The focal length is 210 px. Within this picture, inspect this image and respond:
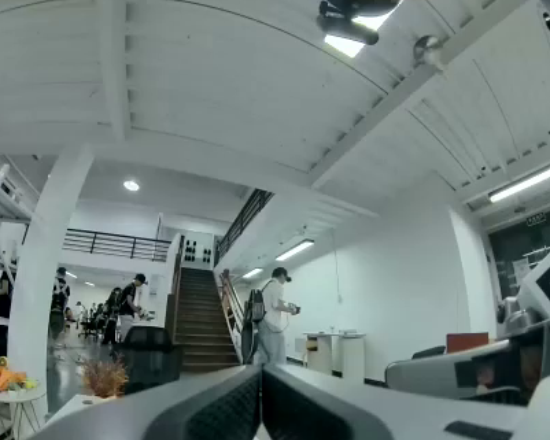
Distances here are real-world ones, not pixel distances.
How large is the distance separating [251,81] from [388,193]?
7.788 ft

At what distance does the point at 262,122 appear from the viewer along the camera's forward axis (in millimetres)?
1947

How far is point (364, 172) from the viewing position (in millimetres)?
2557

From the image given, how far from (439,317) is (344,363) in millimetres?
1362

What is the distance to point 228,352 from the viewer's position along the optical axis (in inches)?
127.96

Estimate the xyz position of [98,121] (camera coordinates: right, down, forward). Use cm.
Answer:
(-168.5, -107.4, 163.5)

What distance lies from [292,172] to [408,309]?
2275 mm

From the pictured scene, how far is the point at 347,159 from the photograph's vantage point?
6.902 feet

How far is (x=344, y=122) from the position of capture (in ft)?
6.332

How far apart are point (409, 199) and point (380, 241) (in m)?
0.744

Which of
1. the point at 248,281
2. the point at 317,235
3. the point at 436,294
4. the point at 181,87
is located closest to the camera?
the point at 181,87

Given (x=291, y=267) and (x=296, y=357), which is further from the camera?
(x=291, y=267)

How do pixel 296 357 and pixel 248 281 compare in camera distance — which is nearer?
pixel 296 357

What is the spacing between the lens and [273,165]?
7.858ft

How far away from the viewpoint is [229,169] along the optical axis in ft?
7.028

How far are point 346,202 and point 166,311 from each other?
10.267 ft

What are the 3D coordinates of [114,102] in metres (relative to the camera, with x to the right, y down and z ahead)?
(-1.229, -1.013, 1.350)

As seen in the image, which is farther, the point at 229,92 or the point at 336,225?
the point at 336,225

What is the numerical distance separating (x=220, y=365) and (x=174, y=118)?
12.096 feet

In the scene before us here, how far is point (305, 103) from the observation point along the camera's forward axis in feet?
5.821

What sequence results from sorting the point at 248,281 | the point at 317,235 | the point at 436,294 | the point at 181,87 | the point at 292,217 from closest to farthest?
the point at 181,87, the point at 436,294, the point at 292,217, the point at 317,235, the point at 248,281

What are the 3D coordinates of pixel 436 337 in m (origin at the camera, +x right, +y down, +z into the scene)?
(1.952, 1.268, 1.857)

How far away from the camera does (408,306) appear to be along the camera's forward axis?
232.5 centimetres
